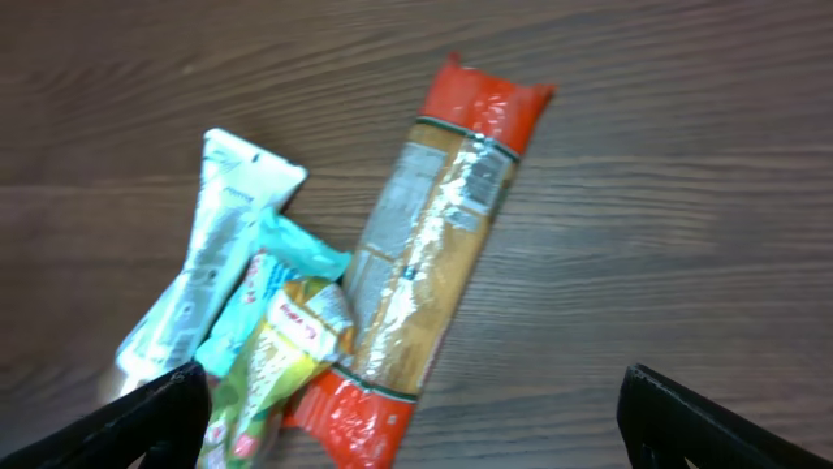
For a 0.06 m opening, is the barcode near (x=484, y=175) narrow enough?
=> Yes
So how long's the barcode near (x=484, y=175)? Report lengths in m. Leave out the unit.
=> 0.042
